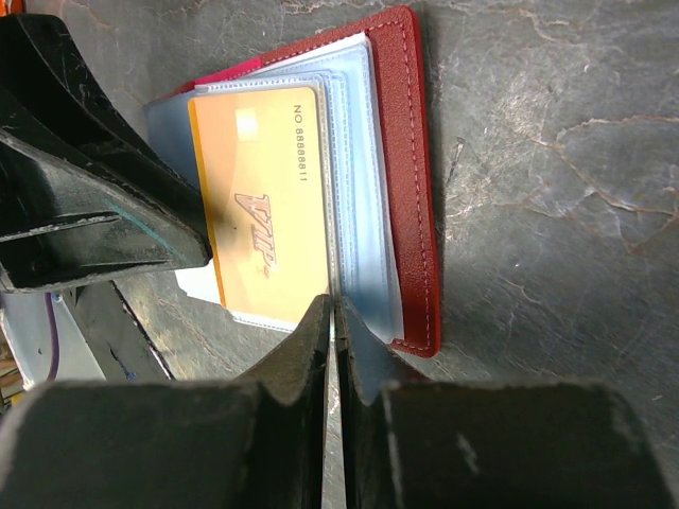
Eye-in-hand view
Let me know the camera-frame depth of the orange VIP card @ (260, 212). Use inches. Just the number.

6.1

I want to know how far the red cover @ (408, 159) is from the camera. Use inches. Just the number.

4.7

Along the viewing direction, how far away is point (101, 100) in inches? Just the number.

7.0

